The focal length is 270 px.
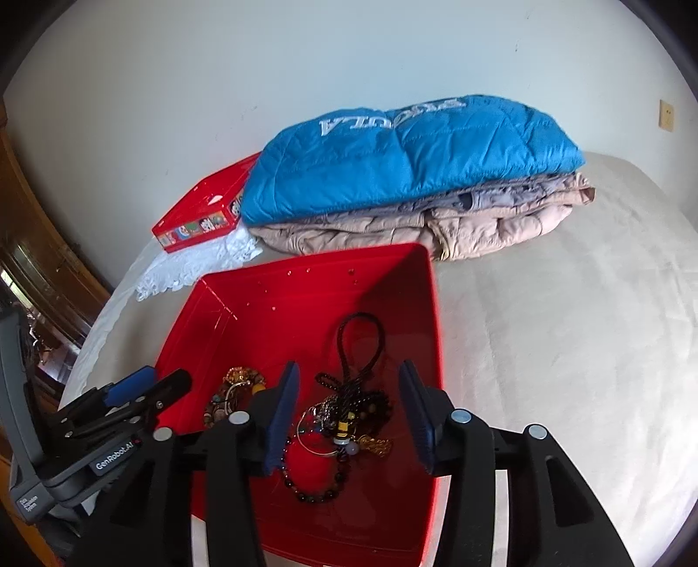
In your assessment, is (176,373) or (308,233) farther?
(308,233)

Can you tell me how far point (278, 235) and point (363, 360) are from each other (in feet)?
0.81

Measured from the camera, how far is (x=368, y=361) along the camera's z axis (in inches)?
8.98

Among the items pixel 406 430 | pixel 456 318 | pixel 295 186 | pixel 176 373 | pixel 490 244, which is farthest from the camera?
pixel 295 186

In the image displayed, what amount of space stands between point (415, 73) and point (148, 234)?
3.293ft

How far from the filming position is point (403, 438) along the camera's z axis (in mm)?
176

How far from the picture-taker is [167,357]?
0.722 ft

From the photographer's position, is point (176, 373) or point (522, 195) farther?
point (522, 195)

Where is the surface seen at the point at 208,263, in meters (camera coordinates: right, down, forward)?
(-0.233, -0.056, 0.398)

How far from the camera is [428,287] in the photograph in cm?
19.0

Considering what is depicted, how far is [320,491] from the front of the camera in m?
0.16

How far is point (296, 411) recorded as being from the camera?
21.6cm

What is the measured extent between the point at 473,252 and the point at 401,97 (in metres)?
0.39

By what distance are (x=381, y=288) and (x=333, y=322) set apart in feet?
0.19

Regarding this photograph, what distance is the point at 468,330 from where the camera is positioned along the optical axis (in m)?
0.21

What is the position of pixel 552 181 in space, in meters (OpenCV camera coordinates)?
(0.255, -0.145, 0.240)

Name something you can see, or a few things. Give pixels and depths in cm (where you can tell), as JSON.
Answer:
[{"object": "small red tin", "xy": [199, 216], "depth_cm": 41.1}, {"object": "red plastic bin", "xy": [205, 305], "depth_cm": 28.0}, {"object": "gold charm", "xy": [343, 430], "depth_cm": 16.8}, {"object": "black cord necklace", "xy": [360, 345]}]

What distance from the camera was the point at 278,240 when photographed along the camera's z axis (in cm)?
37.8
